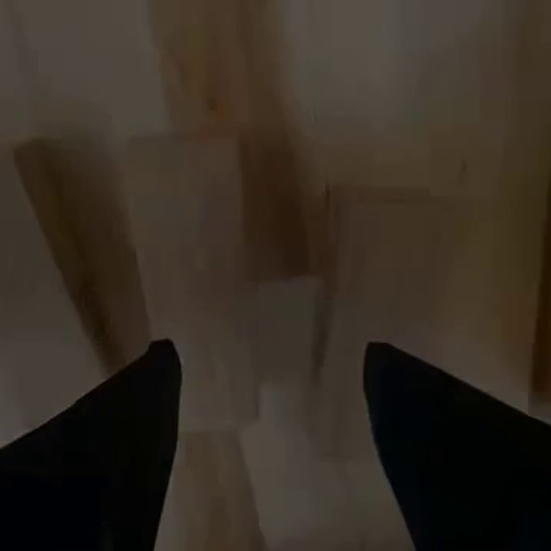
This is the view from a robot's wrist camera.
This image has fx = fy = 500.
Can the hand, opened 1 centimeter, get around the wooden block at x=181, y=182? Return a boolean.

False

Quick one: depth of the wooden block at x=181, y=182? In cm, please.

About 11.6 centimeters

